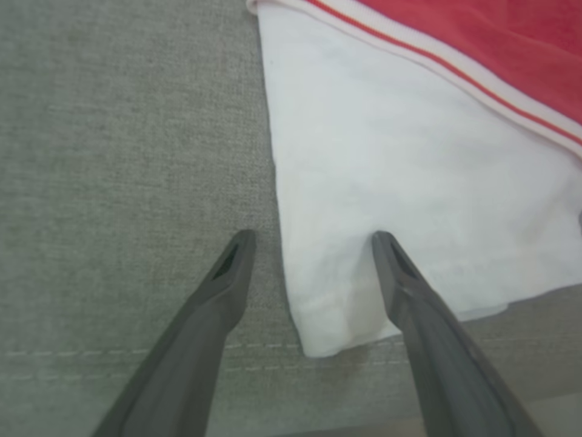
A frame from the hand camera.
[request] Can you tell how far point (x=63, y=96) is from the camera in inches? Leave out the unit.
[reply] 3.7
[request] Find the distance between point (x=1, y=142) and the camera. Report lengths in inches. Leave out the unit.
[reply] 3.5
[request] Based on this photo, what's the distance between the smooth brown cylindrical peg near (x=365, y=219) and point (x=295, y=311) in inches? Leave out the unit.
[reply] Not found.
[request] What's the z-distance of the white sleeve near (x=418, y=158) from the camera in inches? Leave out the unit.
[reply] 4.5
